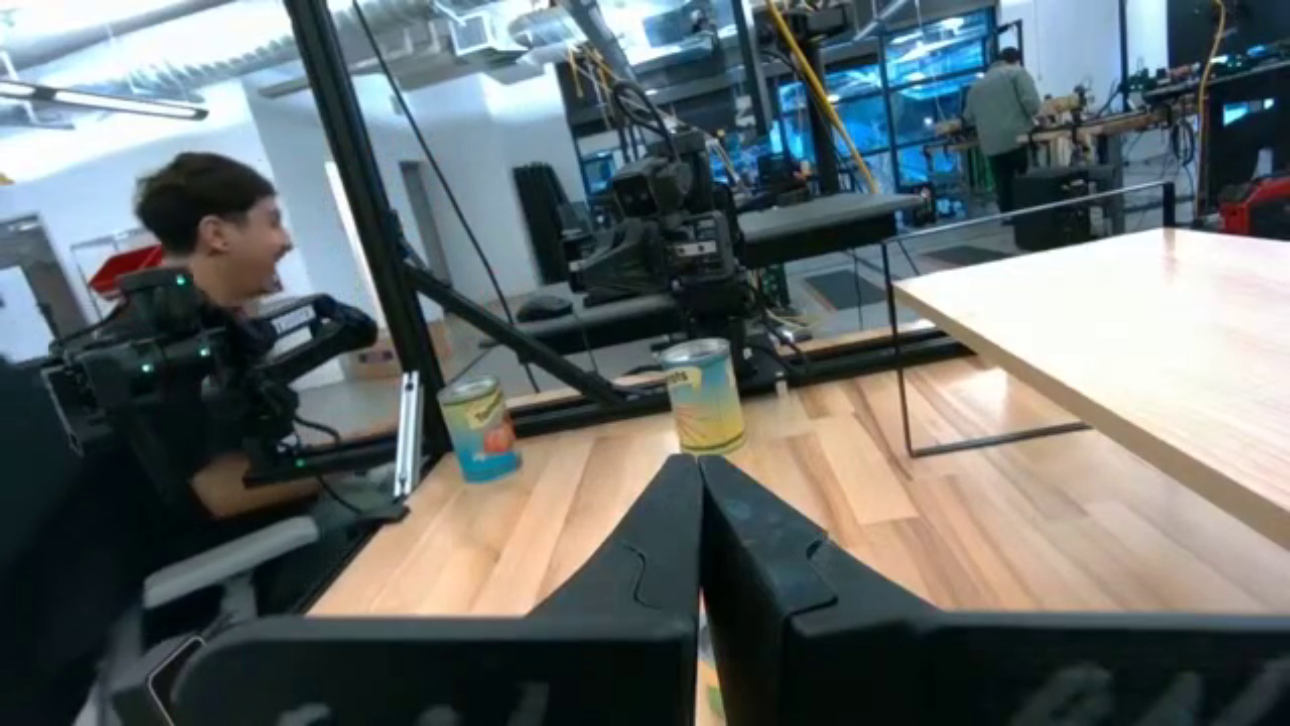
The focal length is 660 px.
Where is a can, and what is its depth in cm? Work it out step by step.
Location: (706, 410)
Edges: (672, 404), (737, 390)
Apparent size = √((737 - 672)² + (404 - 390)²) = 66 px
Physical size ≈ 6.2 cm
Depth = focal length · physical size / apparent size = 660 · 6.2 / 66 = 62.0 cm
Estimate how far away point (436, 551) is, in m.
0.560
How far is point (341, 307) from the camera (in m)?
0.964
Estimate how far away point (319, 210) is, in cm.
460.3
